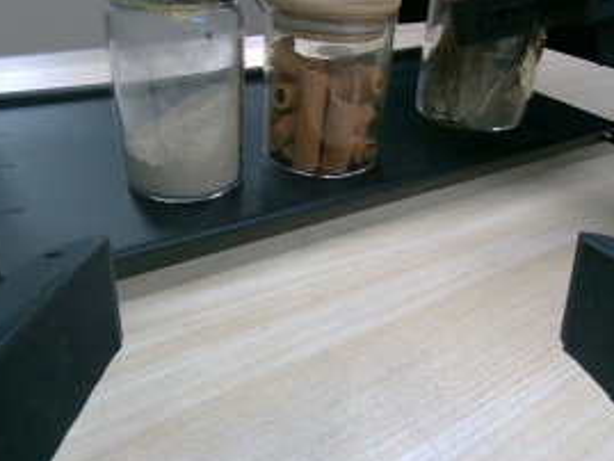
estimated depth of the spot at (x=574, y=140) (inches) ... 13.7
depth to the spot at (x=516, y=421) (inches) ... 6.6
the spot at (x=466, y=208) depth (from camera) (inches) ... 11.2
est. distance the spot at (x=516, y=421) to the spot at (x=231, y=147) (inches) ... 6.8
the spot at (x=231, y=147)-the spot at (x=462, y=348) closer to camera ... spot at (x=462, y=348)
